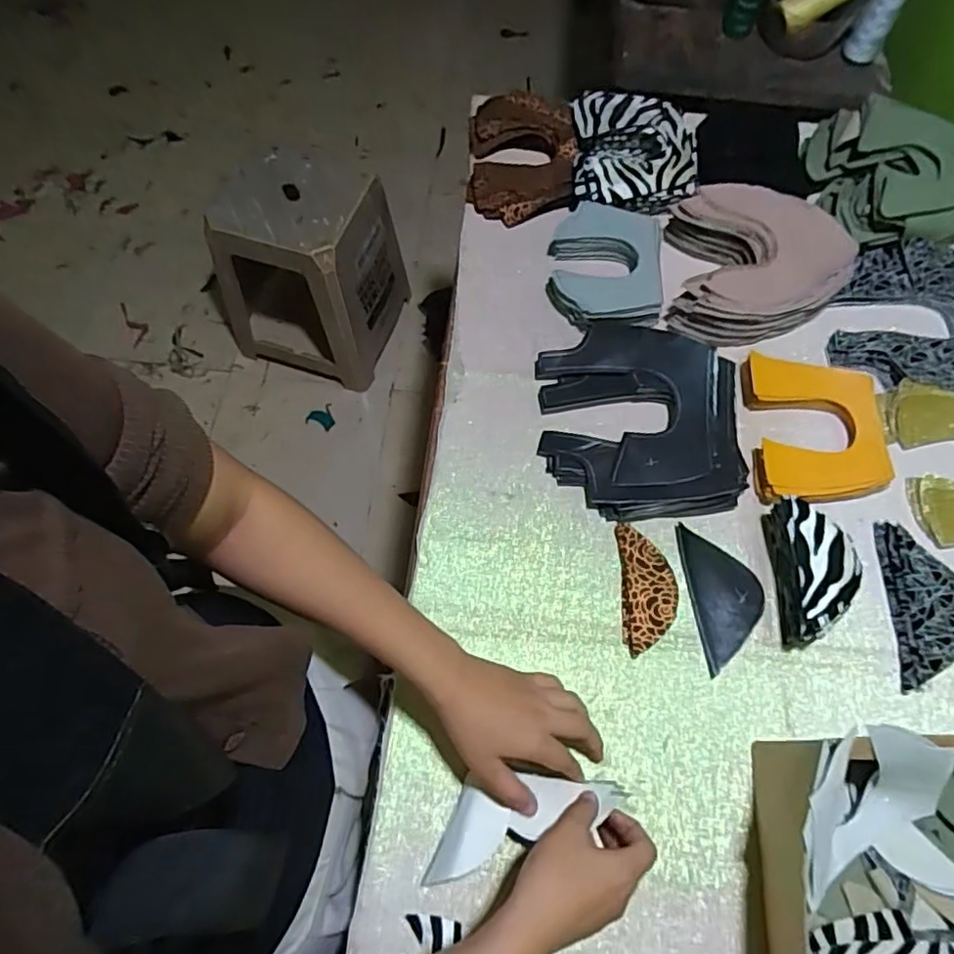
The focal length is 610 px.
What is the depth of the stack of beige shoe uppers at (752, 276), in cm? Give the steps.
Edges: (663, 239), (855, 241)
Real span ~ 21.3 cm
Apparent span = sqrt((855 - 663)**2 + (241 - 239)**2) = 192 px
Distance = focal length * real span / apparent span = 610 * 21.3 / 192 = 67.7 cm
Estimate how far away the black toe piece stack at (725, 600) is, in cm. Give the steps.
Edges: (678, 523), (716, 676)
Real span ~ 14.3 cm
Apparent span = sqrt((716 - 678)**2 + (676 - 523)**2) = 158 px
Distance = focal length * real span / apparent span = 610 * 14.3 / 158 = 55.2 cm
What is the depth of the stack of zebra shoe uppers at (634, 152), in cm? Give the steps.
Edges: (574, 159), (698, 159)
Real span ~ 15.0 cm
Apparent span = 698 - 574 = 124 px
Distance = focal length * real span / apparent span = 610 * 15.0 / 124 = 73.8 cm
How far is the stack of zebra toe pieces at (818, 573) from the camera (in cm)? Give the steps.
Edges: (784, 498), (809, 645)
Real span ~ 12.9 cm
Apparent span = sqrt((809 - 784)**2 + (645 - 498)**2) = 149 px
Distance = focal length * real span / apparent span = 610 * 12.9 / 149 = 52.8 cm
